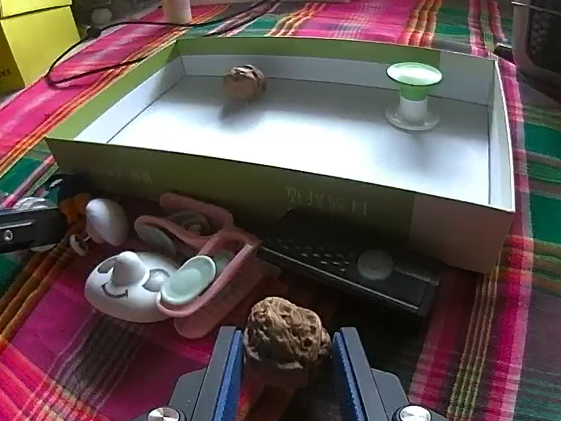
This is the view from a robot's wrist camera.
Measured against the walnut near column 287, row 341, the round lime-green lid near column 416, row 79 falls to the right in the image.
Since the round lime-green lid won't move, the box near column 317, row 141 must go to the right in the image to meet it.
Pushing the box near column 317, row 141 to the walnut moves it, in depth from the camera, closer
Pushing the walnut to the round lime-green lid moves it, in depth from the camera, farther
